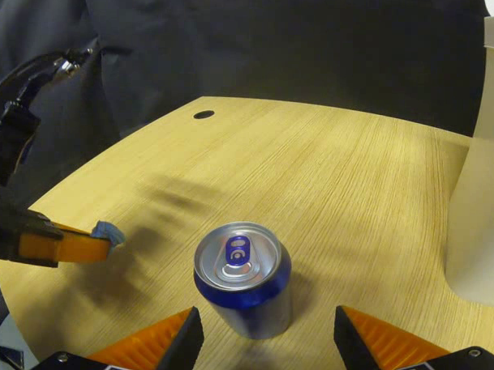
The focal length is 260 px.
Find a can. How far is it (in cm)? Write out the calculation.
Position in the image: (242, 258)
Opposite edges: (195, 281), (289, 279)
Span in the image = √((289 - 195)² + (281 - 279)²) = 94 px
Actual span ≈ 5.4 cm
Distance from the camera = focal length · actual span / span in the image = 260 · 5.4 / 94 = 14.9 cm
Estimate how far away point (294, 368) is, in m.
0.180
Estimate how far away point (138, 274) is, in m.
0.277
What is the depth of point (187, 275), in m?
0.271
